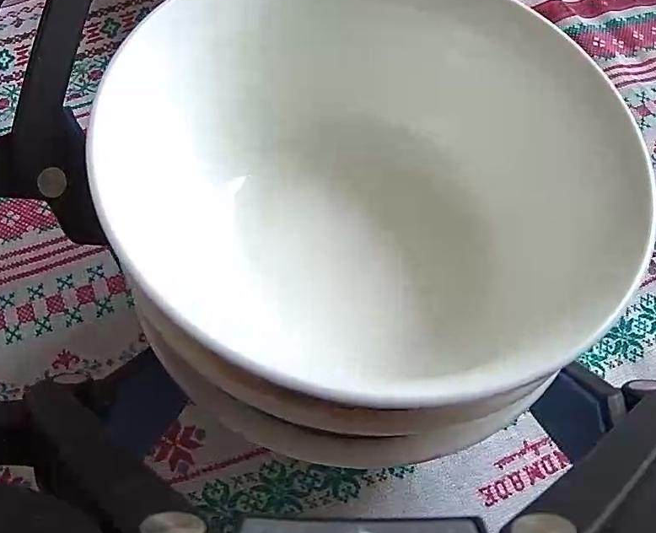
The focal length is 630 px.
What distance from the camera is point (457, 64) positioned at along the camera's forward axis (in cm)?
14.1

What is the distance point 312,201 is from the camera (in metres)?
0.143

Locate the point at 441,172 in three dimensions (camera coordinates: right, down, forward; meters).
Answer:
(0.027, -0.022, 0.146)

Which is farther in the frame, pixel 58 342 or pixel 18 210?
pixel 18 210

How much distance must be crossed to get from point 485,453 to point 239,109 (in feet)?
0.398

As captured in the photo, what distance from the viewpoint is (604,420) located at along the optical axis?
0.098 m

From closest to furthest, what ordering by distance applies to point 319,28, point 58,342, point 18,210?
point 319,28 < point 58,342 < point 18,210

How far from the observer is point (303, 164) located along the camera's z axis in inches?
5.72

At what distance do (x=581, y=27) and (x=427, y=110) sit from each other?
0.578 ft

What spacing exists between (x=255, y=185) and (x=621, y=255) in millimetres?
80

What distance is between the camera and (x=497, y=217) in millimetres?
136

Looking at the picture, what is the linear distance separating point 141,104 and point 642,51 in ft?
0.837

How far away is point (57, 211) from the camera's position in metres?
0.142

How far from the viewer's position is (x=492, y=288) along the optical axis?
0.129 m

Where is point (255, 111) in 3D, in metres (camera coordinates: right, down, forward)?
(-0.017, -0.035, 0.139)

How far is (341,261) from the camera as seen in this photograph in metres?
0.138

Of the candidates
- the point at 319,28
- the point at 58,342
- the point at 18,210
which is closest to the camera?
the point at 319,28

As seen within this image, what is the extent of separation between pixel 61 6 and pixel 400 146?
0.088m

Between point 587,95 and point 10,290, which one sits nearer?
point 587,95

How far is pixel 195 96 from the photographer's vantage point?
12.6 cm

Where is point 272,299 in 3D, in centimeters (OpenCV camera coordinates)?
(-1.1, 0.7, 13.0)

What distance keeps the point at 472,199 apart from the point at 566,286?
0.122ft
